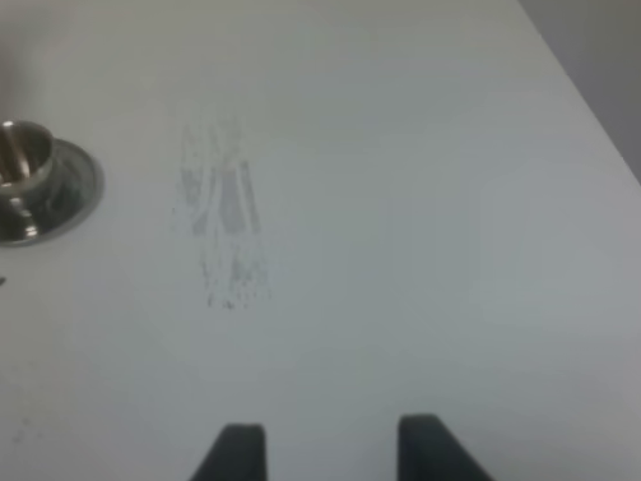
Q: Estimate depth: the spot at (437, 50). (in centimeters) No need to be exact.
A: 59 centimeters
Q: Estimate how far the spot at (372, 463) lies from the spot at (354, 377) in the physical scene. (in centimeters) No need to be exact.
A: 5 centimeters
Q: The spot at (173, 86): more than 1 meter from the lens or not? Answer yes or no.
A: no
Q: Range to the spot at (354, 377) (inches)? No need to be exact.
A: 16 inches
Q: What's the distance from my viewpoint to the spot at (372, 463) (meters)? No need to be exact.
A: 0.37 meters
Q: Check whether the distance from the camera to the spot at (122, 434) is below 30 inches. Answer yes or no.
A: yes
